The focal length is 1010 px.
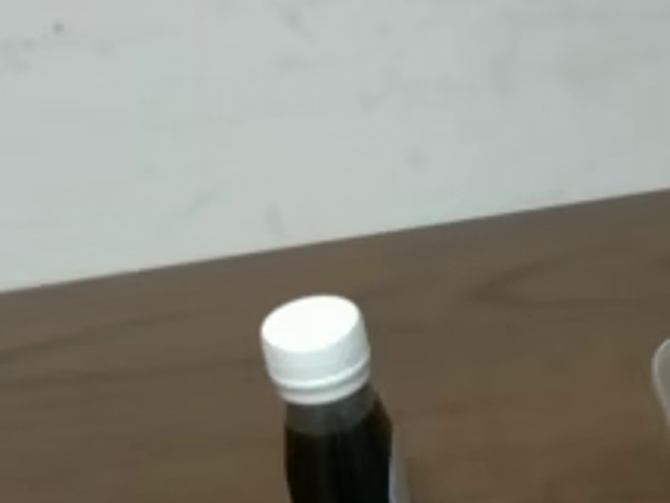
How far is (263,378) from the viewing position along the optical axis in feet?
1.657

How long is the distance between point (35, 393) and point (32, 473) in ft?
0.236

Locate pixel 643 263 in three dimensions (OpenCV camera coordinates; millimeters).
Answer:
(171, 6, 537)

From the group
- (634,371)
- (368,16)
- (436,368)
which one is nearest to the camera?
(634,371)

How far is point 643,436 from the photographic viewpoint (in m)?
0.405

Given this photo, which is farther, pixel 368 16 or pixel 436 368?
pixel 368 16

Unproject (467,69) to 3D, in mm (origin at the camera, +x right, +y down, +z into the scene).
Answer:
(79, -105, 591)

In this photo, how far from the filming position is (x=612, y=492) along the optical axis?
379 millimetres

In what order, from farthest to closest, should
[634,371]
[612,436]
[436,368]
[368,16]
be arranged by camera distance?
1. [368,16]
2. [436,368]
3. [634,371]
4. [612,436]

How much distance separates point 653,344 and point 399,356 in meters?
0.125

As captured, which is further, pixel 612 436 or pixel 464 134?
pixel 464 134

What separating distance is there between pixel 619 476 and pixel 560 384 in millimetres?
73

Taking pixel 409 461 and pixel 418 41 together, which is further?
pixel 418 41

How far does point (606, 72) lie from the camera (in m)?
0.588

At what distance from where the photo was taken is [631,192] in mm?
620

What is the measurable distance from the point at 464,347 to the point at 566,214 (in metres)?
0.156

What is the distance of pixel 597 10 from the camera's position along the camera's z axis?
0.574 metres

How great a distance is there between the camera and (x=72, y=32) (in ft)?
1.940

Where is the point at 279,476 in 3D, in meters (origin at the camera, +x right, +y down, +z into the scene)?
(-0.022, 0.096, 0.433)

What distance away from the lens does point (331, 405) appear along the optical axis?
307 mm

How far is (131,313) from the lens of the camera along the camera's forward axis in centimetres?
59.3

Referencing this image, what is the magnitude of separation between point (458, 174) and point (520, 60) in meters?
0.078

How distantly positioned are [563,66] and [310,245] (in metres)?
0.187
